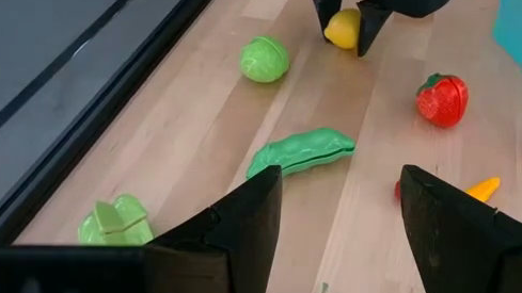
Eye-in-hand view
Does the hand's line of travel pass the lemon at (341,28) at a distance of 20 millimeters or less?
No.
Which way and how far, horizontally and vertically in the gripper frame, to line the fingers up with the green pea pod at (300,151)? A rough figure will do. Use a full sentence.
Move the gripper 20 millimeters to the left and 68 millimeters down.
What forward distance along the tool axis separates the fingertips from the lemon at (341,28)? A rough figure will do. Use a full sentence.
Only counting the approach direction, the lemon at (341,28) is forward of the fingertip plane by 285 millimeters.
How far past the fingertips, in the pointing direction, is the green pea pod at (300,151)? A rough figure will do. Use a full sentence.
The fingertips would draw even with the green pea pod at (300,151) after a forward move of 166 millimeters.
